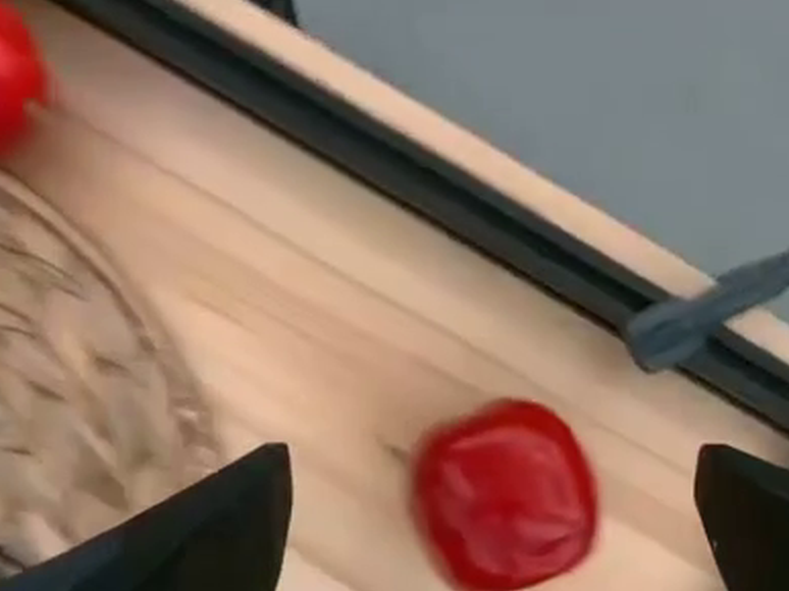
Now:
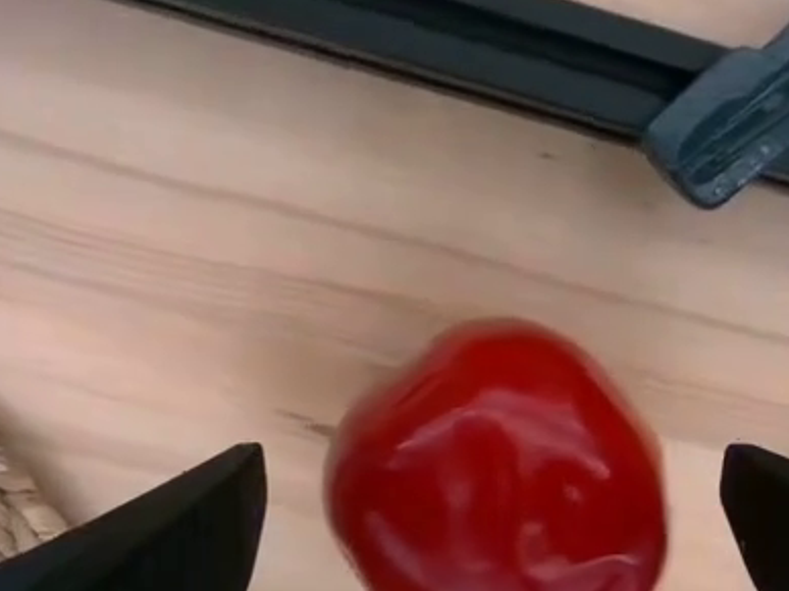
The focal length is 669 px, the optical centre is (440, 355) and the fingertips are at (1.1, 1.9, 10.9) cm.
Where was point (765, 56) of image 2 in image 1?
[691, 303]
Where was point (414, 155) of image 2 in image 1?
[492, 305]
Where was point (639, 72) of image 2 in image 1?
[624, 293]
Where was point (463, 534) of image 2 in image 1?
[486, 505]
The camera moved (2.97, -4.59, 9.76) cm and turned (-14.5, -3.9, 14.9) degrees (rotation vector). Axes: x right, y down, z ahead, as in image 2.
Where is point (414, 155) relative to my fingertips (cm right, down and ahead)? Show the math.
Match in image 1: (492, 305)
Lens distortion: small
Without the rotation = (492, 305) rotated by (14.5, 3.9, -14.9) degrees = (504, 110)
Parallax in x = 504 - 414 = 90 px
Pixels from centre = 504 - 440 = 64 px
Depth = (focal length · move right - pixels from centre · move ahead) / parallax = (669 · 2.97 - 64 · 9.76) / 90 = (1986.93 - 624.64) / 90 = 1362.29 / 90 = 15.1 cm
Right of the camera = (x - centre x) · depth / focal length = (414 - 440) · 15.1 / 669 = -0.6 cm
Down from the camera = (y - centre y) · depth / focal length = (155 - 355) · 15.1 / 669 = -4.5 cm
Offset = (right, down, depth) - fingertips = (-0.6, -4.5, 15.1) - (1.1, 1.9, 10.9) = (-1.7, -6.4, 4.2) cm
Between the fingers? no
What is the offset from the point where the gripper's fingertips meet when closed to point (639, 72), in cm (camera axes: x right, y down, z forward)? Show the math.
Match in image 1: (624, 293)
Lens distortion: small, but there's too little parallax to triangulate reliably
Depth by eye ≈ 13.2 cm
Right of the camera = (x - centre x) · depth / focal length = (639 - 440) · 13.2 / 669 = 3.9 cm
Down from the camera = (y - centre y) · depth / focal length = (72 - 355) · 13.2 / 669 = -5.6 cm
Offset = (right, down, depth) - fingertips = (3.9, -5.6, 13.2) - (1.1, 1.9, 10.9) = (2.8, -7.5, 2.3) cm
Between the fingers? no
